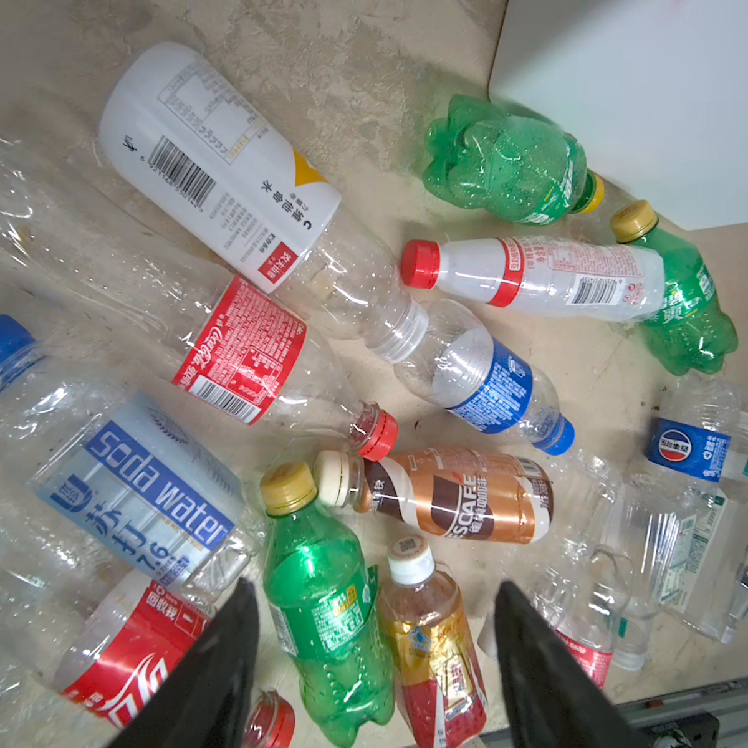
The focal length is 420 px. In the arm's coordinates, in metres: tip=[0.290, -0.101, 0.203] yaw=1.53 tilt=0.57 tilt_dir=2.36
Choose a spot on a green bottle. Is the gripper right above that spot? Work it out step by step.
Green bottle: at (321, 588)
Where the gripper would land: (251, 432)
Offset right in the image: about 0.028 m
Offset up in the image: about -0.073 m
Image right, in the arm's axes = (cos(yaw), sin(yaw)) = (cos(1.53), sin(1.53)) = (0.041, 0.999)
Image up, in the arm's axes = (-sin(yaw), cos(yaw)) = (-0.999, 0.041)
Move = offset right * image right + offset up * image up = 0.028 * (0.041, 0.999) + (-0.073) * (-0.999, 0.041) = (0.074, 0.025) m
Target = tip + move = (0.290, -0.101) + (0.074, 0.025) = (0.364, -0.076) m
Distance to move = sqrt(0.074^2 + 0.025^2) = 0.078 m
Lined up (within 0.02 m)? 0.078 >= 0.02, so no
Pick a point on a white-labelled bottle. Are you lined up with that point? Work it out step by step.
White-labelled bottle: at (546, 276)
Where the gripper would land: (251, 432)
Offset right in the image: about 0.188 m
Offset up in the image: about 0.095 m
Image right, in the arm's axes = (cos(yaw), sin(yaw)) = (cos(1.53), sin(1.53)) = (0.041, 0.999)
Image up, in the arm's axes = (-sin(yaw), cos(yaw)) = (-0.999, 0.041)
Move = offset right * image right + offset up * image up = 0.188 * (0.041, 0.999) + 0.095 * (-0.999, 0.041) = (-0.087, 0.192) m
Target = tip + move = (0.290, -0.101) + (-0.087, 0.192) = (0.203, 0.091) m
Distance to move = sqrt((-0.087)^2 + 0.192^2) = 0.211 m
Lined up (within 0.02 m)? 0.211 >= 0.02, so no
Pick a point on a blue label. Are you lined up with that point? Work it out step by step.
Blue label: at (492, 411)
Where the gripper would land: (251, 432)
Offset right in the image: about 0.145 m
Offset up in the image: about 0.010 m
Image right, in the arm's axes = (cos(yaw), sin(yaw)) = (cos(1.53), sin(1.53)) = (0.041, 0.999)
Image up, in the arm's axes = (-sin(yaw), cos(yaw)) = (-0.999, 0.041)
Move = offset right * image right + offset up * image up = 0.145 * (0.041, 0.999) + 0.010 * (-0.999, 0.041) = (-0.004, 0.145) m
Target = tip + move = (0.290, -0.101) + (-0.004, 0.145) = (0.286, 0.044) m
Distance to move = sqrt((-0.004)^2 + 0.145^2) = 0.145 m
Lined up (within 0.02 m)? 0.145 >= 0.02, so no
